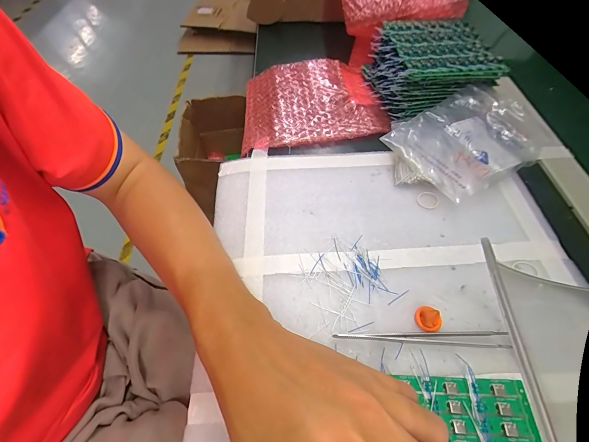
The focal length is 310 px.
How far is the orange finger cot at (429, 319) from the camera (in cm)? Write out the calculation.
Edges: (414, 319), (442, 319)
Physical size ~ 2.2 cm
Size in pixels = 442 - 414 = 28 px
Depth = focal length * physical size / size in pixels = 310 * 2.2 / 28 = 24.4 cm
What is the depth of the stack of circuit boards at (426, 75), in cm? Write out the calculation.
Edges: (361, 69), (509, 69)
Physical size ~ 20.5 cm
Size in pixels = 509 - 361 = 148 px
Depth = focal length * physical size / size in pixels = 310 * 20.5 / 148 = 42.9 cm
